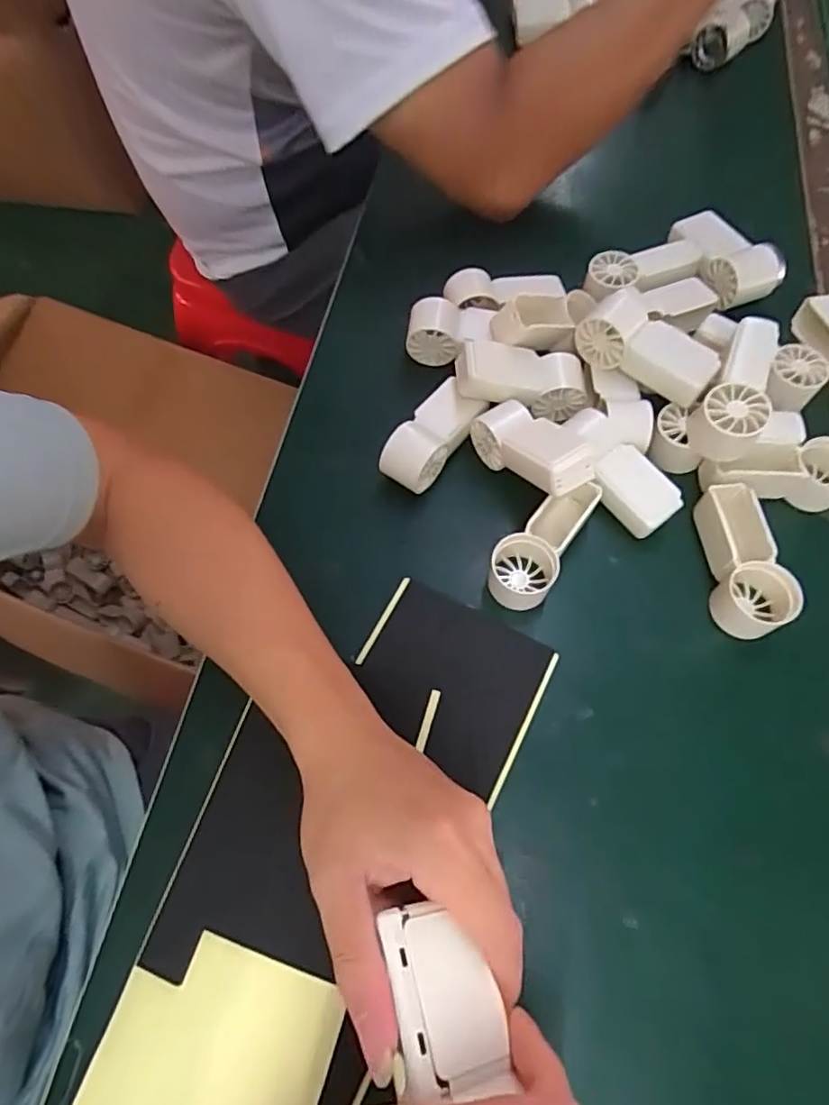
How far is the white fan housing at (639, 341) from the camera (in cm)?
40.2
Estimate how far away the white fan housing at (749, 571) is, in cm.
35.9
